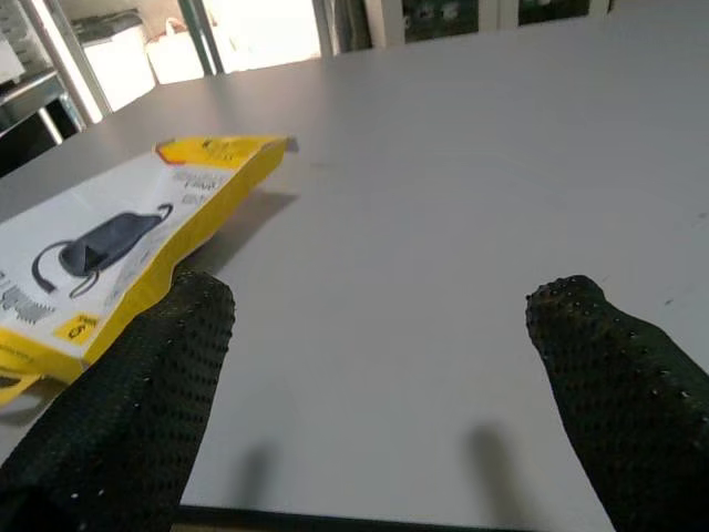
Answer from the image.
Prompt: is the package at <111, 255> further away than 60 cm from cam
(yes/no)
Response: No.

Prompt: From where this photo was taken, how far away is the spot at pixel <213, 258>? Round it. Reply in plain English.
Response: As far as I can tell, the spot at pixel <213, 258> is 29 cm from the camera.

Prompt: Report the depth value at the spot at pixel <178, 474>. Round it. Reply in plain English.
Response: The spot at pixel <178, 474> lies at roughly 7 cm from the camera.

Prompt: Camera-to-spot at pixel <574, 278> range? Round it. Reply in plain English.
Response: The spot at pixel <574, 278> is at a depth of 9 cm.

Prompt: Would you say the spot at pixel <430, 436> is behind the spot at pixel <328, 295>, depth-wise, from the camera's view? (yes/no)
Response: No.

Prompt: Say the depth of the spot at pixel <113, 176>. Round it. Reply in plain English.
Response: The depth of the spot at pixel <113, 176> is 28 cm.

